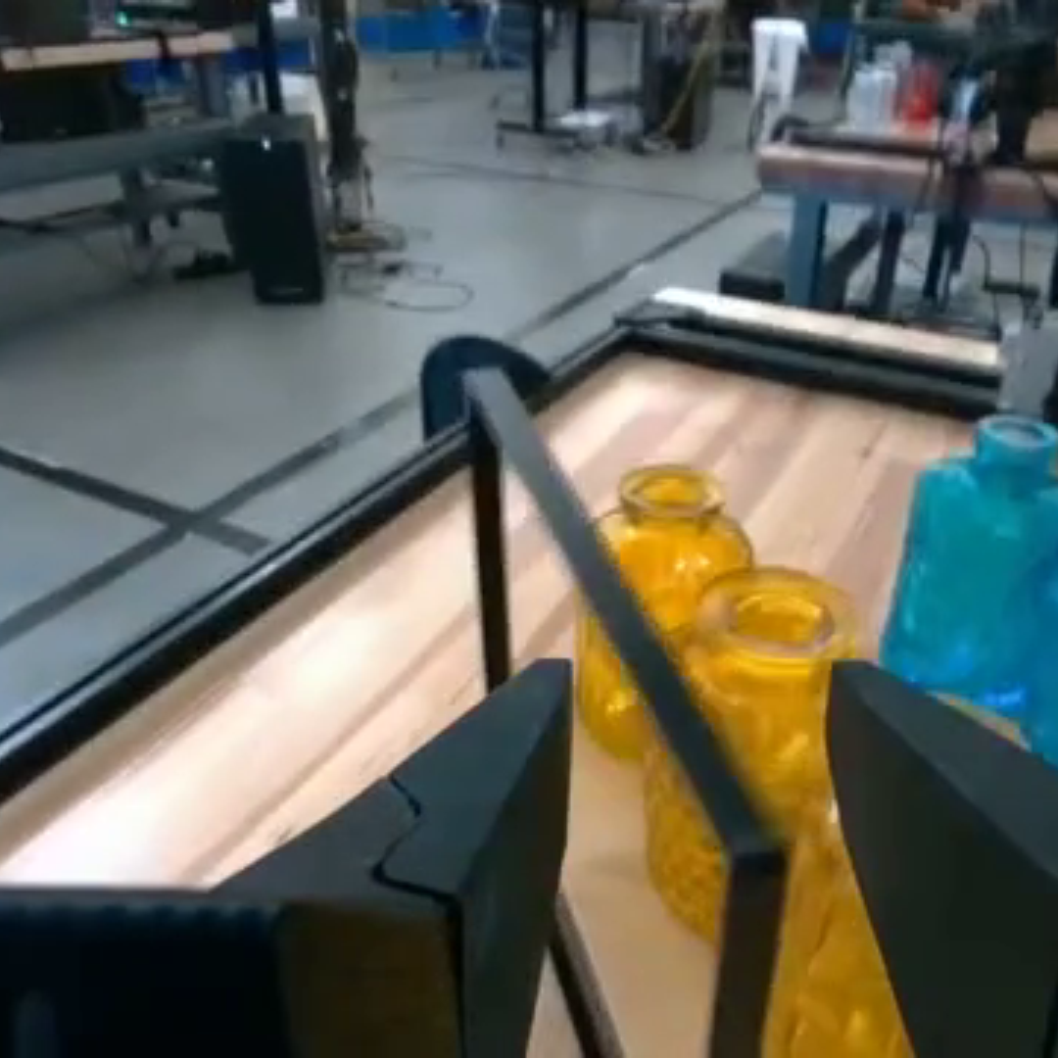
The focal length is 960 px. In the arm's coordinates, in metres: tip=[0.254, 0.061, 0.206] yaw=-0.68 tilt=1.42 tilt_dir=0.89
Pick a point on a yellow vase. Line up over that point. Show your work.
Yellow vase: at (674, 542)
Spot straight below the gripper: below the picture
Offset right in the picture ≈ 0.006 m
Offset up in the picture ≈ 0.186 m
Picture right, in the arm's axes = (cos(yaw), sin(yaw)) = (cos(-0.68), sin(-0.68)) = (0.778, -0.629)
Picture up, in the arm's axes = (-sin(yaw), cos(yaw)) = (0.629, 0.778)
Move = offset right × picture right + offset up × picture up = 0.006 × (0.778, -0.629) + 0.186 × (0.629, 0.778) = (0.122, 0.141) m
Goal = tip + move = (0.254, 0.061) + (0.122, 0.141) = (0.376, 0.202) m
Distance to move = √(0.122² + 0.141²) = 0.186 m
Lined up before the move (within 0.02 m)? 0.186 ≥ 0.02, so no
